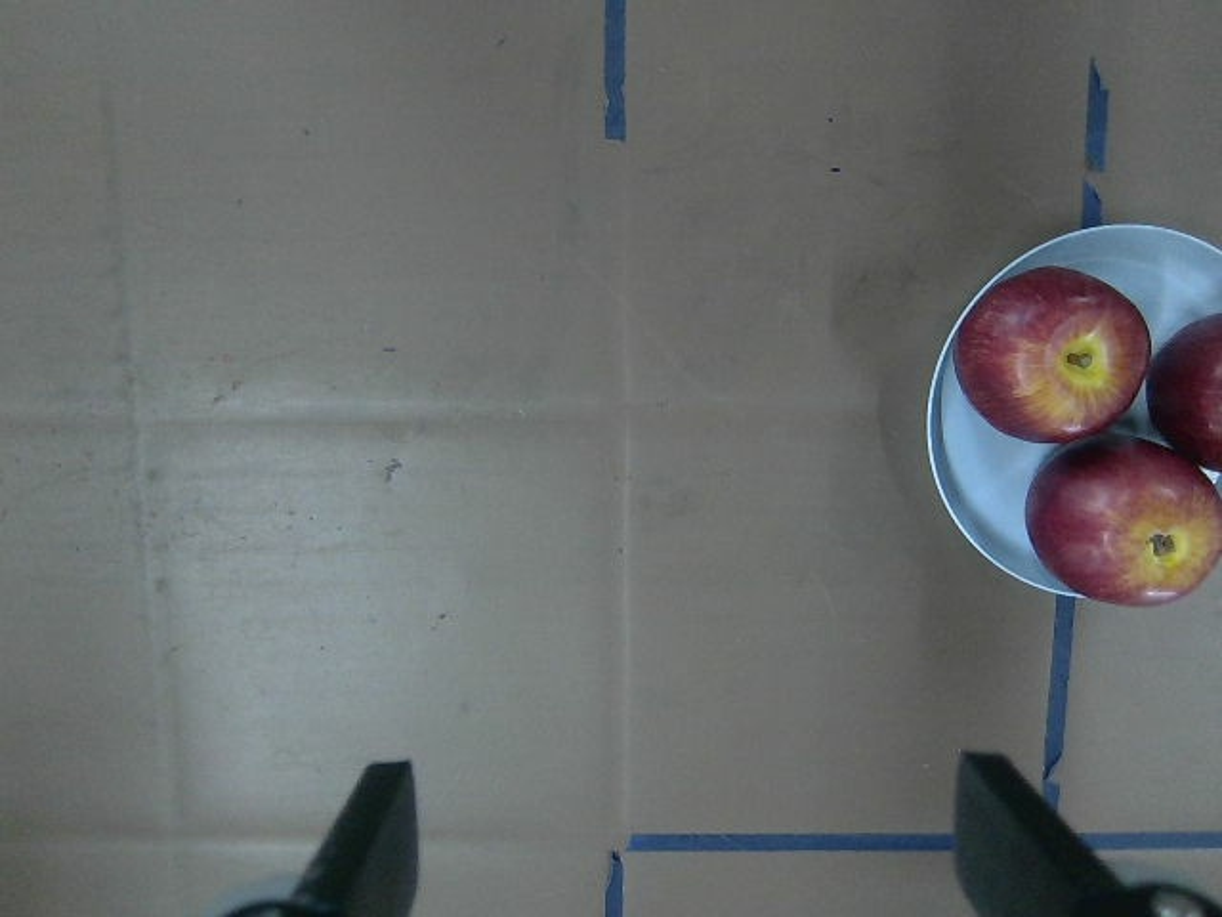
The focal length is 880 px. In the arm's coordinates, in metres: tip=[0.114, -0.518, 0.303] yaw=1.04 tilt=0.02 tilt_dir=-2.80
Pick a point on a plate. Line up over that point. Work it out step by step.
Plate: pixel (1165, 268)
Where the gripper would land: (650, 524)
Error right in the picture ≈ 0.256 m
Error up in the picture ≈ 0.126 m
Picture right, in the arm's axes = (cos(yaw), sin(yaw)) = (cos(1.04), sin(1.04)) = (0.506, 0.862)
Picture up, in the arm's axes = (-sin(yaw), cos(yaw)) = (-0.862, 0.506)
Move = error right * picture right + error up * picture up = 0.256 * (0.506, 0.862) + 0.126 * (-0.862, 0.506) = (0.021, 0.284) m
Goal = tip + move = (0.114, -0.518) + (0.021, 0.284) = (0.135, -0.234) m
Distance to move = sqrt(0.021^2 + 0.284^2) = 0.285 m
Lined up before the move (within 0.02 m)? 0.285 >= 0.02, so no
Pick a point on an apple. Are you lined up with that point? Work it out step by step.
Apple: pixel (1054, 344)
Where the gripper would land: (650, 524)
Error right in the picture ≈ 0.173 m
Error up in the picture ≈ 0.087 m
Picture right, in the arm's axes = (cos(yaw), sin(yaw)) = (cos(1.04), sin(1.04)) = (0.506, 0.862)
Picture up, in the arm's axes = (-sin(yaw), cos(yaw)) = (-0.862, 0.506)
Move = error right * picture right + error up * picture up = 0.173 * (0.506, 0.862) + 0.087 * (-0.862, 0.506) = (0.013, 0.193) m
Goal = tip + move = (0.114, -0.518) + (0.013, 0.193) = (0.127, -0.325) m
Distance to move = sqrt(0.013^2 + 0.193^2) = 0.193 m
Lined up (within 0.02 m)? 0.193 >= 0.02, so no
